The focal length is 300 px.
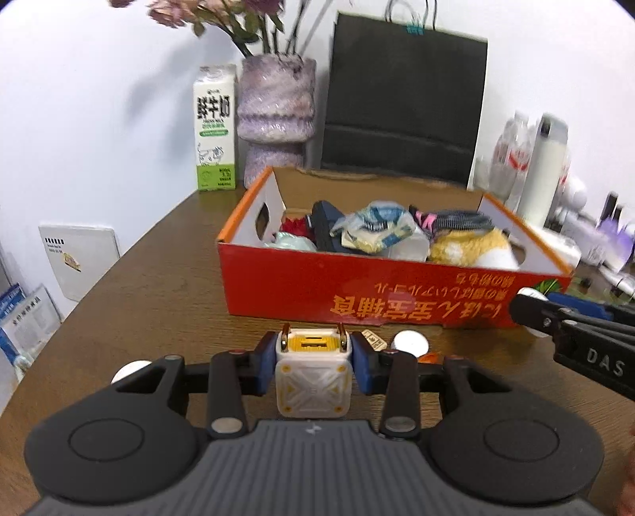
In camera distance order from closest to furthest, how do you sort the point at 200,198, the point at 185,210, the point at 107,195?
the point at 185,210
the point at 200,198
the point at 107,195

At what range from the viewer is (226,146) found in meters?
0.473

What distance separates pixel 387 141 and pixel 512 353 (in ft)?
1.179

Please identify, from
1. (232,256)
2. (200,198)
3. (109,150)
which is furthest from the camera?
(109,150)

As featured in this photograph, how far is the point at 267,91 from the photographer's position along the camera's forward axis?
1.283ft

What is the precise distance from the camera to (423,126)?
1.359 ft

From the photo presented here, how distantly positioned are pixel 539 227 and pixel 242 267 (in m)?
0.503

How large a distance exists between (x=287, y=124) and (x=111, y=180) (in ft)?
1.723

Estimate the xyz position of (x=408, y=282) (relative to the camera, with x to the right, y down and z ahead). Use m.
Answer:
(0.070, 0.012, 0.212)

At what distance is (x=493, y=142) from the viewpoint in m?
0.502

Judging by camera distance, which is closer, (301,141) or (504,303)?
(504,303)

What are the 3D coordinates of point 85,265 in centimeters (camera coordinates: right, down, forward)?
(-76.1, -0.2, 76.9)

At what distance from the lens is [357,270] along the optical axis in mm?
207

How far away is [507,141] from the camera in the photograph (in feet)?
1.534

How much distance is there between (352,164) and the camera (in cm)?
46.0

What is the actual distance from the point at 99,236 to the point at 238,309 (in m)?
0.747

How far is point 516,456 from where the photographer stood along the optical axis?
0.131 feet

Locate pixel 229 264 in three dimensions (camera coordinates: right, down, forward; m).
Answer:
(-0.062, -0.001, 0.212)

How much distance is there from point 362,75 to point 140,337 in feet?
1.482

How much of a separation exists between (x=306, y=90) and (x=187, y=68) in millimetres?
292

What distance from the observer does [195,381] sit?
91 millimetres

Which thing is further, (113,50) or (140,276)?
(113,50)

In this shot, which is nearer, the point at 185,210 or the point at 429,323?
the point at 429,323
